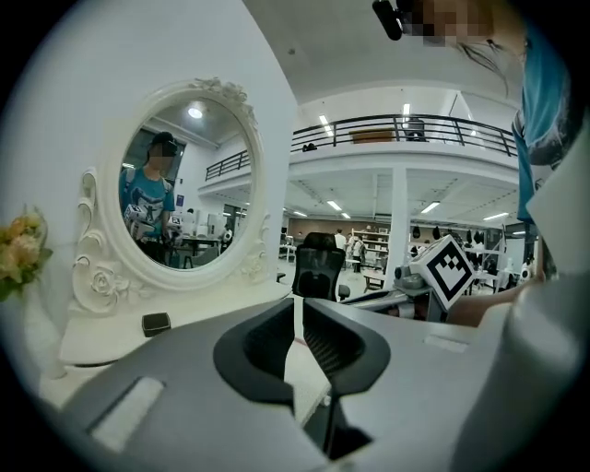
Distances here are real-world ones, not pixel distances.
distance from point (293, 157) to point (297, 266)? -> 8.3 feet
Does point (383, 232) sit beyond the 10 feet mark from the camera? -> yes
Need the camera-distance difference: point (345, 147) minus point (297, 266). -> 2.8 feet
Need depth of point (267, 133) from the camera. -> 1.8 feet
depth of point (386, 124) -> 7.0 feet
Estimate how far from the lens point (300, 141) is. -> 10.6 feet
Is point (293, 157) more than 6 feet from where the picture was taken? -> yes
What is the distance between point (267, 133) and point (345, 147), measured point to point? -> 7.6 feet
